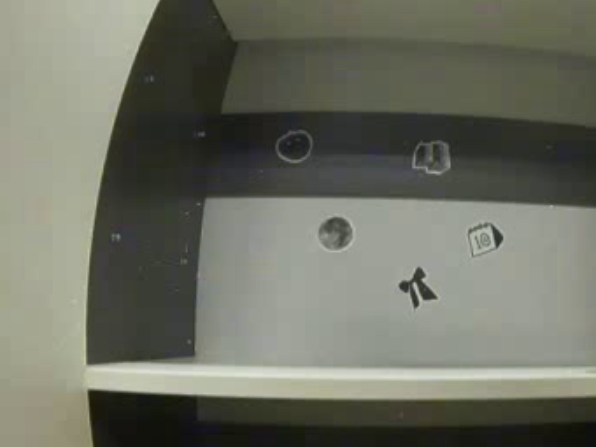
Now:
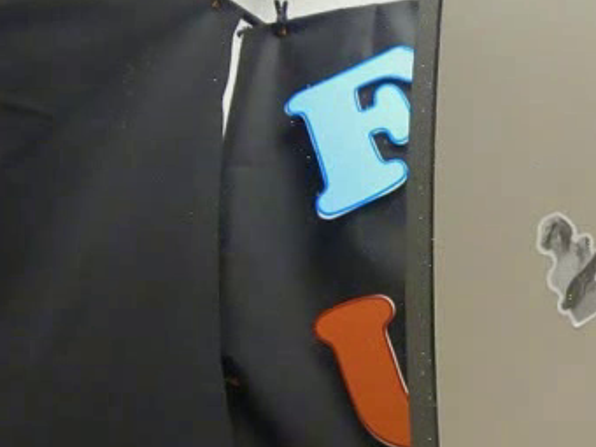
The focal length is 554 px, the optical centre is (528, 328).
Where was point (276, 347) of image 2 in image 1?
hidden
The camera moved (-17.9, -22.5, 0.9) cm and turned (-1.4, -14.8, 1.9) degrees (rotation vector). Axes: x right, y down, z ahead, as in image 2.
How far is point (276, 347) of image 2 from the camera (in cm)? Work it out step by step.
Match in image 1: hidden, so can't triangulate
Depth by eye ≈ 89.7 cm
